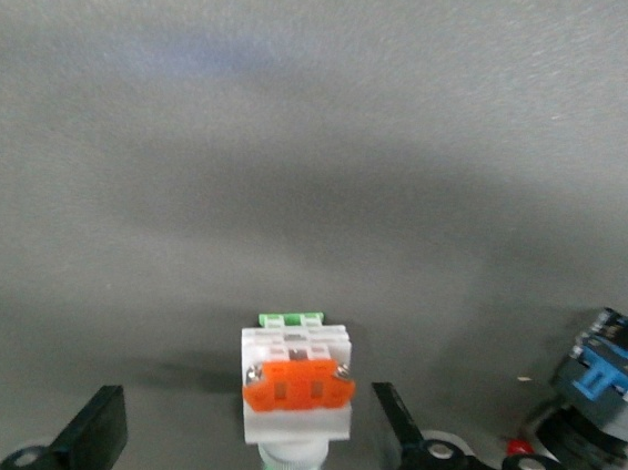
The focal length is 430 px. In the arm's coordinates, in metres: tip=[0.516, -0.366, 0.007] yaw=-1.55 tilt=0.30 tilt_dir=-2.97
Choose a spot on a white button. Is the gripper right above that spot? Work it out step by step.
White button: at (297, 391)
Going straight down, the gripper lands at: (249, 413)
Gap right in the picture ≈ 0.017 m
Gap up in the picture ≈ 0.026 m
Picture right, in the arm's axes = (cos(yaw), sin(yaw)) = (cos(-1.55), sin(-1.55)) = (0.021, -1.000)
Picture up, in the arm's axes = (-sin(yaw), cos(yaw)) = (1.000, 0.021)
Move = gap right × picture right + gap up × picture up = 0.017 × (0.021, -1.000) + 0.026 × (1.000, 0.021) = (0.026, -0.016) m
Target = tip + move = (0.516, -0.366) + (0.026, -0.016) = (0.542, -0.382) m
Length of the move = √(0.026² + (-0.016)²) = 0.031 m
Lined up (within 0.02 m)? 0.031 ≥ 0.02, so no
